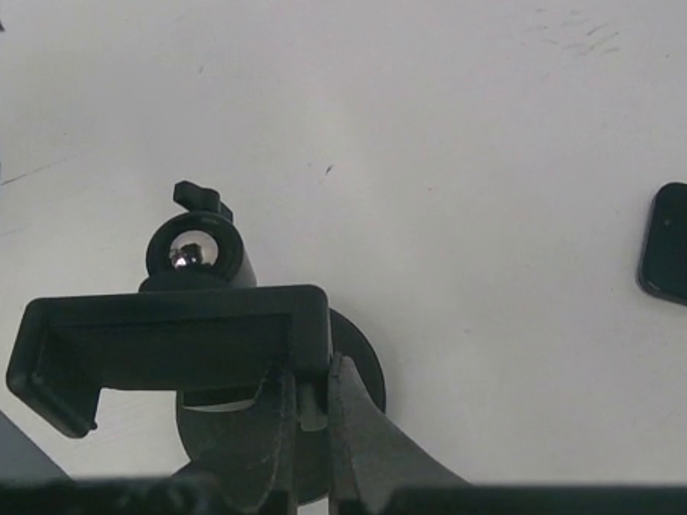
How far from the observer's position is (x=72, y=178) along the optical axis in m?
0.40

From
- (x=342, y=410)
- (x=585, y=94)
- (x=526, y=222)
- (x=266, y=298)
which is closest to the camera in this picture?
(x=342, y=410)

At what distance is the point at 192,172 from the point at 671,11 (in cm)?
33.7

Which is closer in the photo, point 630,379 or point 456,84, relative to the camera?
point 630,379

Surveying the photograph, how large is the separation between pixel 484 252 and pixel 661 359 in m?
0.11

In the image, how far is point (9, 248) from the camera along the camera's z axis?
14.82 inches

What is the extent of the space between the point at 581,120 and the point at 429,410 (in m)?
0.21

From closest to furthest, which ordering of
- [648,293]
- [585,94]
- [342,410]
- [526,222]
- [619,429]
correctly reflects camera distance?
[342,410] < [619,429] < [648,293] < [526,222] < [585,94]

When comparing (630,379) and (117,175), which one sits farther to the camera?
(117,175)

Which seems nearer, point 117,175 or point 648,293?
point 648,293

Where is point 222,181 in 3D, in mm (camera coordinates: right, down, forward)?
(-78, -49, 385)

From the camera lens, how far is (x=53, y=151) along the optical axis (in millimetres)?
409

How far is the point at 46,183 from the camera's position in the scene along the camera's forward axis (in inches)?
15.64

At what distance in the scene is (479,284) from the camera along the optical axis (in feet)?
1.11

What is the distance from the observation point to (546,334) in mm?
322

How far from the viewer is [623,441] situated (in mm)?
295

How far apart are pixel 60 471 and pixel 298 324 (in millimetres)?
245

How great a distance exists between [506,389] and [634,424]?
6.4 centimetres

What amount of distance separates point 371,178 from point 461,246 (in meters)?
0.07

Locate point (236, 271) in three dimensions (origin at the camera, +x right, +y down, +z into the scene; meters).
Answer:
(-0.029, 0.004, 0.159)

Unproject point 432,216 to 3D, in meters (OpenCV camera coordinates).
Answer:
(0.053, -0.024, 0.361)

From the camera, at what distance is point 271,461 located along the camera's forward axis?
8.3 centimetres

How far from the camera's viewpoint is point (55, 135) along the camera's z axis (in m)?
0.41
